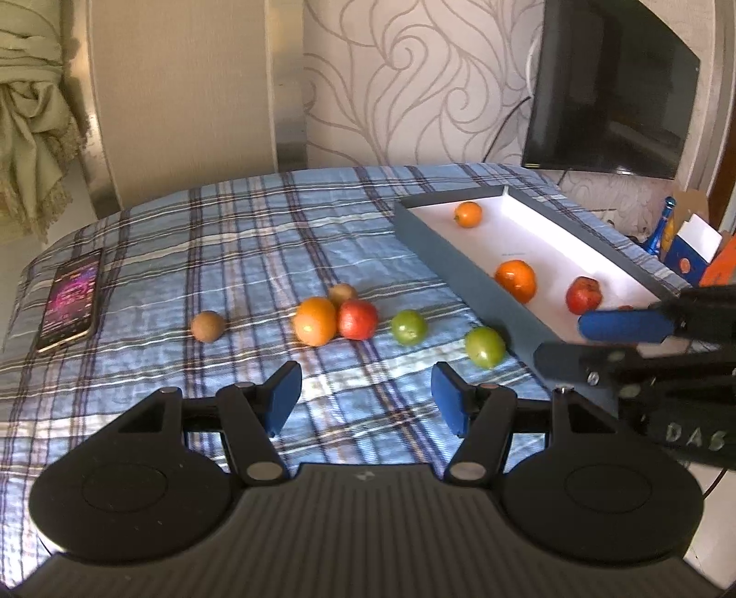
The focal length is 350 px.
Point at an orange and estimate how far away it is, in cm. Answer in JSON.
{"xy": [315, 320], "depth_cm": 23.8}
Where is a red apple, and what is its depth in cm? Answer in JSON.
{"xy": [583, 296], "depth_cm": 25.0}
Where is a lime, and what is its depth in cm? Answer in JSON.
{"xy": [484, 343], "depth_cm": 22.7}
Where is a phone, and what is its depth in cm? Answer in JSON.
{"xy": [77, 291], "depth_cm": 27.4}
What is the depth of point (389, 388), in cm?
22.3
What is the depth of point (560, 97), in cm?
56.3
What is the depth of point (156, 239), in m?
0.36
